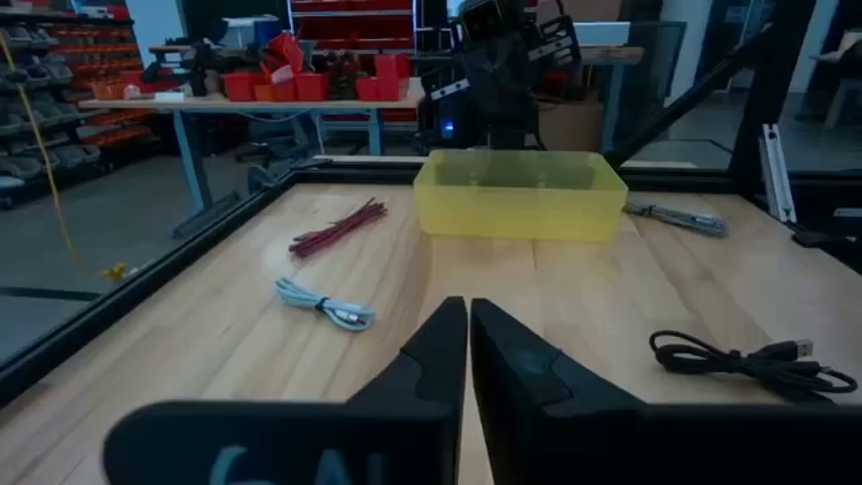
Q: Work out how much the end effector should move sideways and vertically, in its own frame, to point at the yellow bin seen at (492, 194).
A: 5.8 cm to the right; 6.4 cm down
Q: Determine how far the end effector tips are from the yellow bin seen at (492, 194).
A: 42.4 cm
